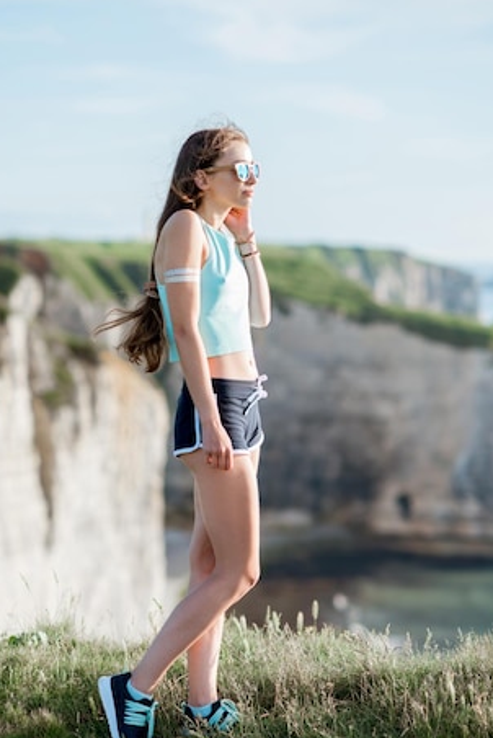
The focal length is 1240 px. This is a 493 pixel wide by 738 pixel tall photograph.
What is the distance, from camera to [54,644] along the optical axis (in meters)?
7.12

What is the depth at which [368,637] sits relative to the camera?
6.63m

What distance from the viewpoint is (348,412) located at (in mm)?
59535

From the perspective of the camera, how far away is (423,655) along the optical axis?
6251mm

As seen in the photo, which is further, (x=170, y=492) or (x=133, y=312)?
(x=170, y=492)

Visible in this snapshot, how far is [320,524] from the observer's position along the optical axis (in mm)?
58928

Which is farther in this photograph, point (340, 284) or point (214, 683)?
point (340, 284)

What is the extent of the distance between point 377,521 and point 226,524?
5406 centimetres

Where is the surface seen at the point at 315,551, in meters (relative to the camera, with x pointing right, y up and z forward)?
(3.18, -8.33, 56.38)

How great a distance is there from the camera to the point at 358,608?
159 feet

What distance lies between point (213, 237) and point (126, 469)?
35071mm

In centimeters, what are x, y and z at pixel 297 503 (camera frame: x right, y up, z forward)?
(248, -649, 5941)

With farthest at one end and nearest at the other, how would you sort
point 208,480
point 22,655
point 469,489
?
point 469,489, point 22,655, point 208,480

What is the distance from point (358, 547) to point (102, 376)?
901 inches

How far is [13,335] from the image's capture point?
107ft

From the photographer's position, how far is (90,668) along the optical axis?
6.42 meters

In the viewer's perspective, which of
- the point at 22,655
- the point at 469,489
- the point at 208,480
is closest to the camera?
the point at 208,480

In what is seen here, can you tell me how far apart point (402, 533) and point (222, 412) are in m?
53.7

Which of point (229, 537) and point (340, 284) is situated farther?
point (340, 284)

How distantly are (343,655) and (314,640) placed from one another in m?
0.56

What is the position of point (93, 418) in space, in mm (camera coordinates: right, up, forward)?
(-4641, -1513, 37432)

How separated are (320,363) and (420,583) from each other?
42.9 ft

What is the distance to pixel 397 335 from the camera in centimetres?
6023
